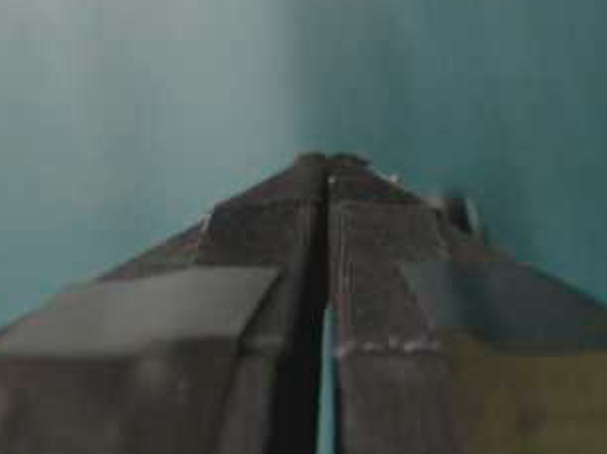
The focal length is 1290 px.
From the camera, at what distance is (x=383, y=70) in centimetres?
36.5

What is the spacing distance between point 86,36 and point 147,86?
2.7 cm

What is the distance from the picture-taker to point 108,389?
7.4 cm

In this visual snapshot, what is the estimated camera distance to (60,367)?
7.6 centimetres

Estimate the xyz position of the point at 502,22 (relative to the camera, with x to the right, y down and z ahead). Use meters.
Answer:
(0.056, -0.058, 0.360)

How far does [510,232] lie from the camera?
34.4 cm

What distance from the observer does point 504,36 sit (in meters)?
0.359

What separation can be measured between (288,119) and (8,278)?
0.092 meters

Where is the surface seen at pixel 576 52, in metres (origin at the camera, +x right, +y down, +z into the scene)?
(0.076, -0.048, 0.353)

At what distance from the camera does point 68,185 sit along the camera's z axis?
1.243ft

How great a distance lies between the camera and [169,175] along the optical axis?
37.2 centimetres

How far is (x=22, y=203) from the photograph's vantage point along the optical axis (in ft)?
1.249

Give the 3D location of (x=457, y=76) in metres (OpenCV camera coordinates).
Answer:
(0.043, -0.042, 0.359)

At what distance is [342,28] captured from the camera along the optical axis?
1.220 ft
